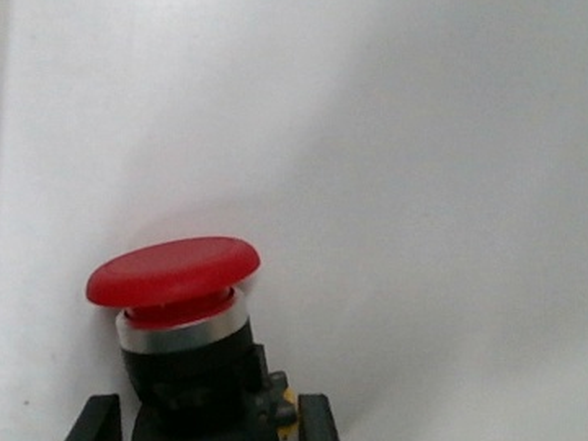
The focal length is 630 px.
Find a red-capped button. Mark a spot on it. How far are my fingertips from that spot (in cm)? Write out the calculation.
Where the fingertips would meet: pixel (207, 427), depth ≈ 16.4 cm
Red-capped button: pixel (173, 283), depth ≈ 13.8 cm
Forward = object depth - fingertip depth = 13.8 - 16.4 = -2.6 cm
Right of the fingertips ≈ -0.5 cm
Down from the fingertips ≈ -4.1 cm
Straight-line distance = √(forward² + right² + down²) = √((-2.6)² + (-0.5)² + (-4.1)²) = 4.9 cm
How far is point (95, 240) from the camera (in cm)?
16.0
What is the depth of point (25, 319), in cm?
16.0
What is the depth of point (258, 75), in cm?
15.9
